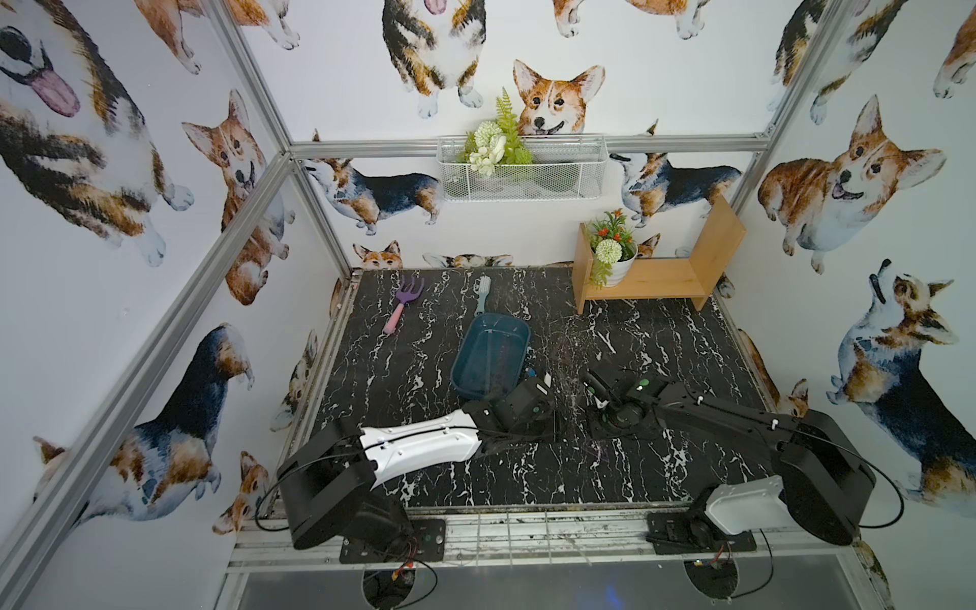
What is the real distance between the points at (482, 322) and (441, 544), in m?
0.508
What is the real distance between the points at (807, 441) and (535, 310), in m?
0.736
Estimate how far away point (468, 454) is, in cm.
57.0
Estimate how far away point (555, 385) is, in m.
0.976
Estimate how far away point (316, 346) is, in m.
1.089
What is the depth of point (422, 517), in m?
0.786
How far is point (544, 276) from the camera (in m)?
1.227
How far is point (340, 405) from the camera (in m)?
0.940
